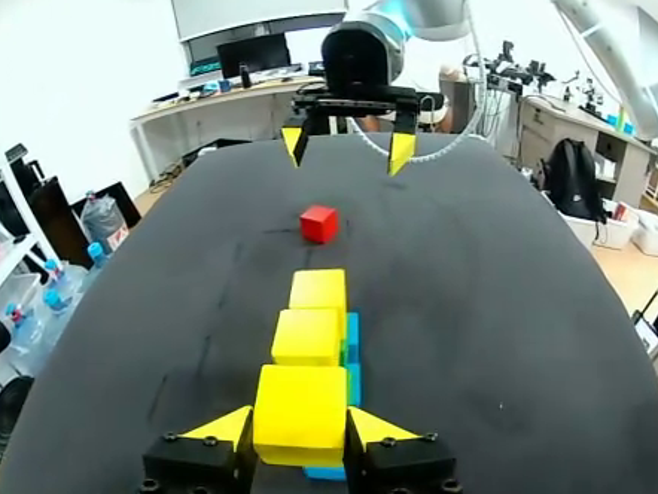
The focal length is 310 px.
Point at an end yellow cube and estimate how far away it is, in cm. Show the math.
Location: (316, 289)
Endpoints: (289, 304), (346, 304)
Size in the image = 346 − 289 = 57 px
Physical size ≈ 3.1 cm
Depth = focal length × physical size / size in the image = 310 × 3.1 / 57 = 16.9 cm
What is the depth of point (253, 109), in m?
2.735
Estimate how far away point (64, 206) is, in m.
1.392
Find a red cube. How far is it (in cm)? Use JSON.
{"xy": [319, 222], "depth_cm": 33.8}
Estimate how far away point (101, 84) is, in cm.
176.4
